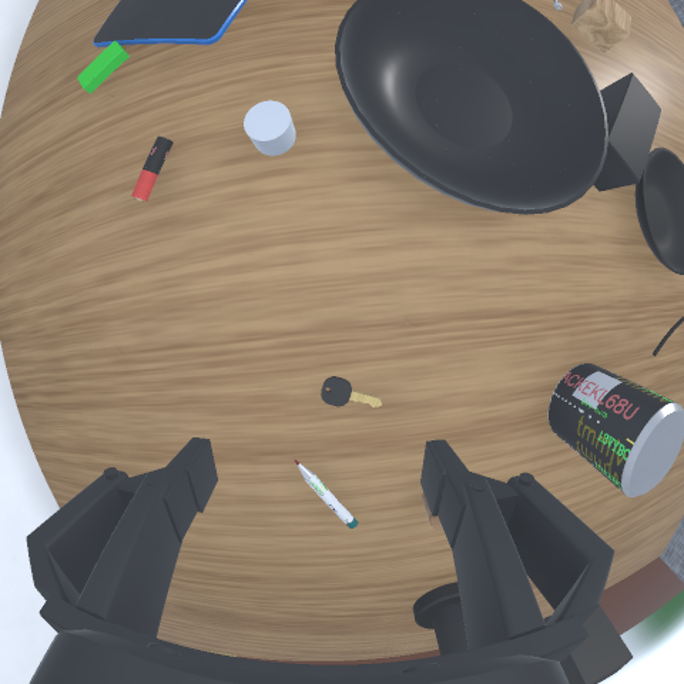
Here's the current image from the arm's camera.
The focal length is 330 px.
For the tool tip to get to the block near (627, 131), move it 231 mm to the right, 188 mm up and 85 mm forward.
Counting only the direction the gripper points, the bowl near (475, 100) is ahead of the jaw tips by 135 mm.
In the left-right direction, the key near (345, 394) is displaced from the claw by 14 mm to the right.
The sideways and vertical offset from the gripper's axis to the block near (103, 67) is 201 mm to the left and 263 mm up.
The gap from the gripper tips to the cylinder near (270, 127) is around 192 mm.
